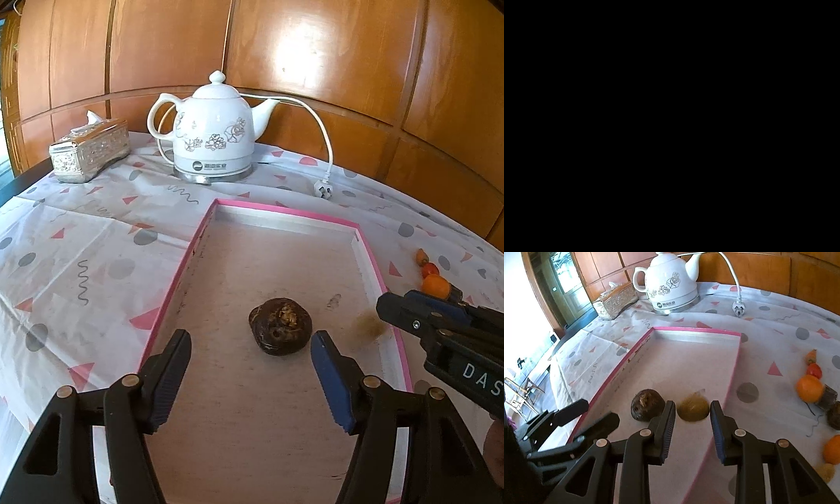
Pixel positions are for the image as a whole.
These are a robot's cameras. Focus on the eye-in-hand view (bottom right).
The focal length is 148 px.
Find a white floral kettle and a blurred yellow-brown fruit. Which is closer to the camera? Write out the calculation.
White floral kettle: pixel (672, 287), depth ~ 34.2 cm
Blurred yellow-brown fruit: pixel (693, 406), depth ~ 10.9 cm
Compare the depths: 10.9 < 34.2
Closer: blurred yellow-brown fruit
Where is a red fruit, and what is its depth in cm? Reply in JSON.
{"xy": [814, 370], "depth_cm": 16.9}
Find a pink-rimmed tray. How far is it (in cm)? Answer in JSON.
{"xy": [638, 346], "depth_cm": 27.4}
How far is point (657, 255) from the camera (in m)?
0.463
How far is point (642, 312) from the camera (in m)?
0.443
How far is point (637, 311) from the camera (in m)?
0.457
